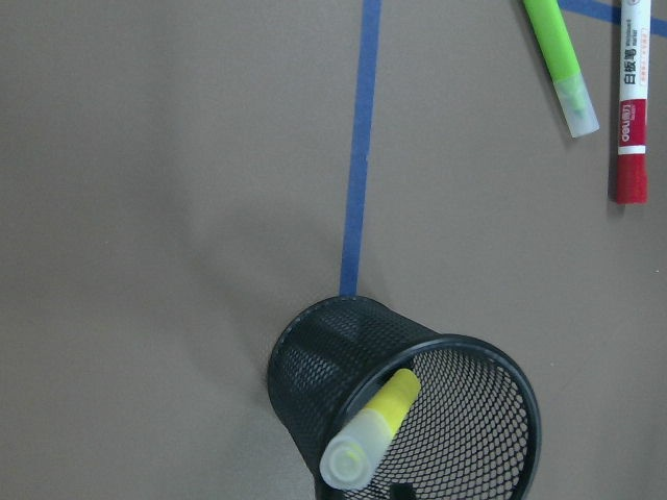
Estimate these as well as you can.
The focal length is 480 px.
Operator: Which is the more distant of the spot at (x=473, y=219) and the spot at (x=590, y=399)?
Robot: spot at (x=590, y=399)
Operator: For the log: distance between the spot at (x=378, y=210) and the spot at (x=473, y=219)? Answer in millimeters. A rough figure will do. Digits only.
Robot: 60
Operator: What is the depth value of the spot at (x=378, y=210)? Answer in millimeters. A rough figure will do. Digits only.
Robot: 258
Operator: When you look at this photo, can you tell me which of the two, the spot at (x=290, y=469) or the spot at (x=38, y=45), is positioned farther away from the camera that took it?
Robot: spot at (x=290, y=469)
